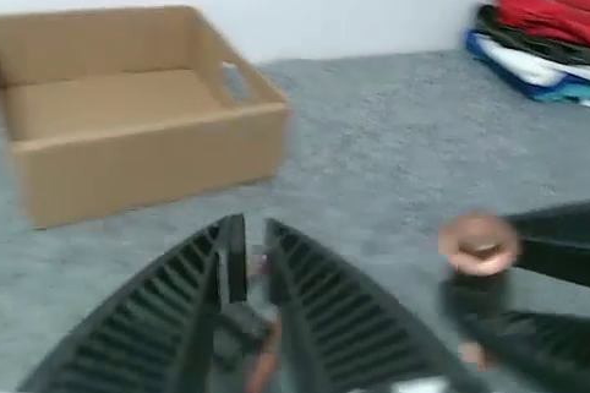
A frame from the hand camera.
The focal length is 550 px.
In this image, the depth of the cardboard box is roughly 479 mm.
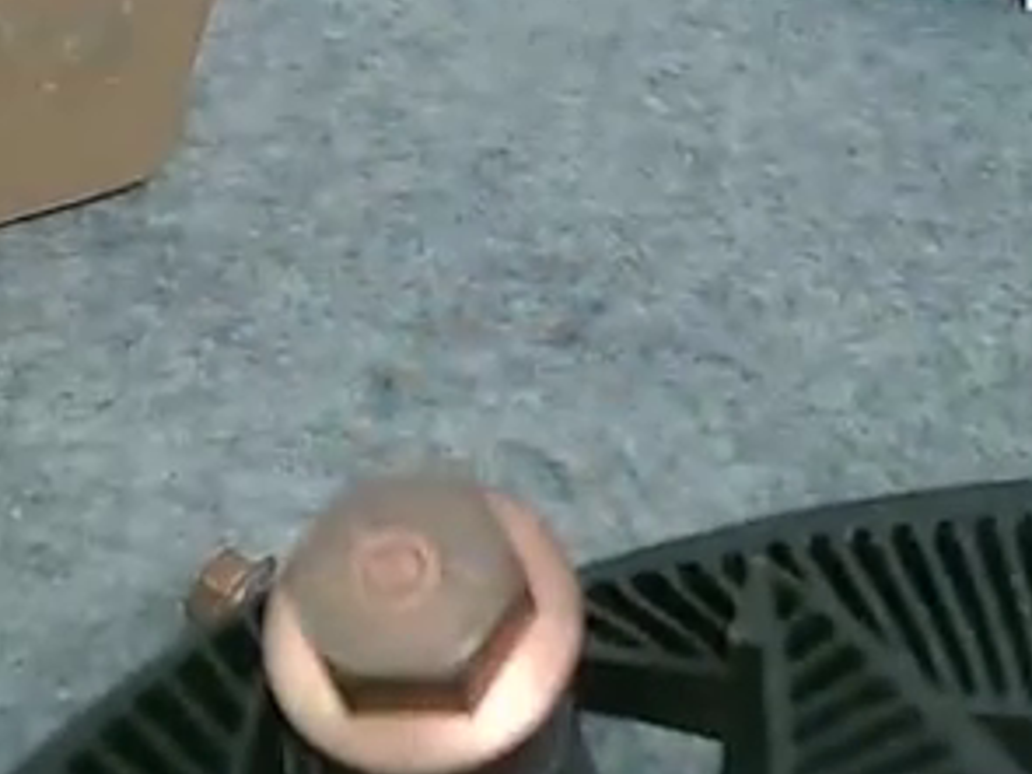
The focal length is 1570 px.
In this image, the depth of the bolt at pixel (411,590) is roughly 105 mm.
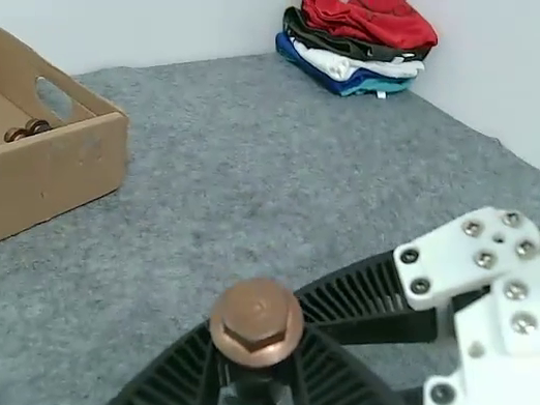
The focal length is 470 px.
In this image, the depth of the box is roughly 296 mm.
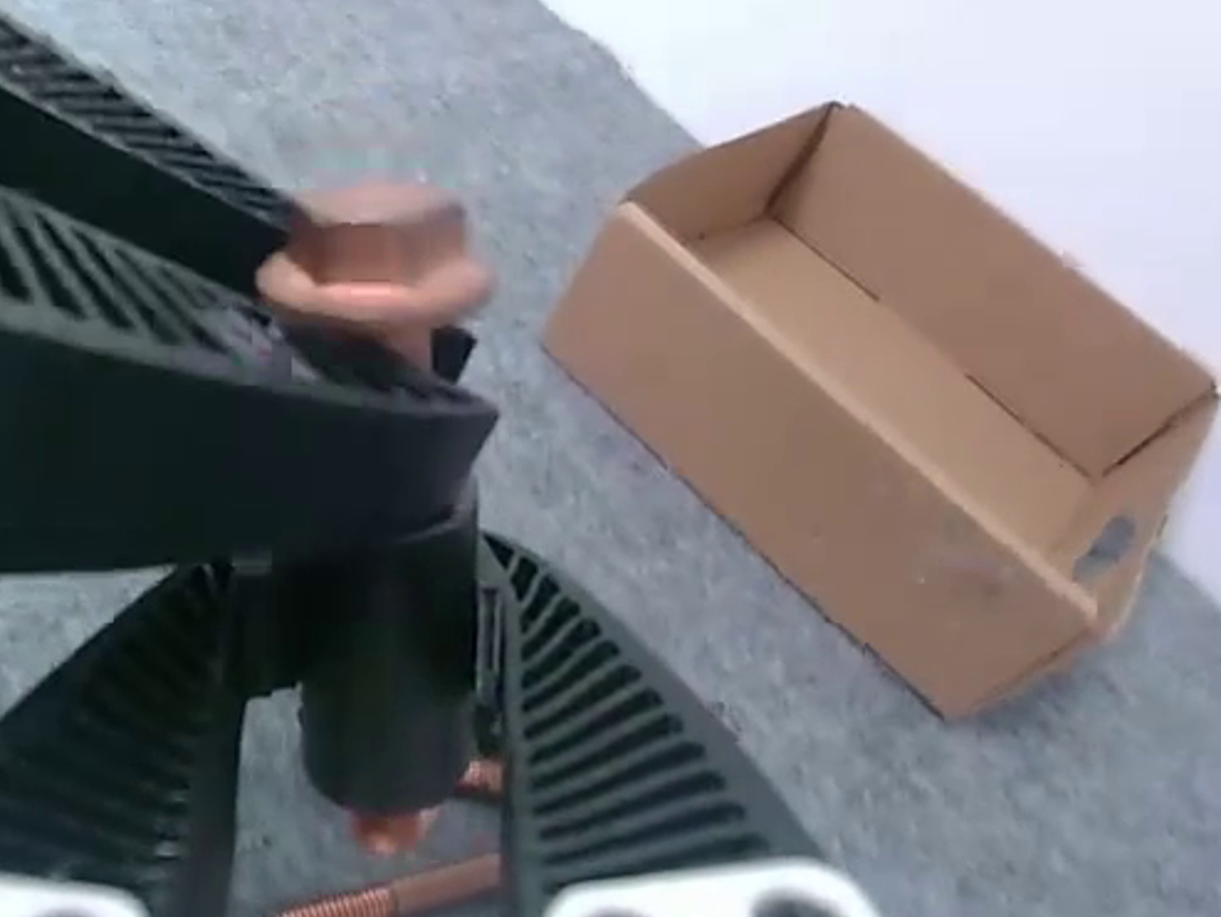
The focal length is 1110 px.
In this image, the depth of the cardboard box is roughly 456 mm.
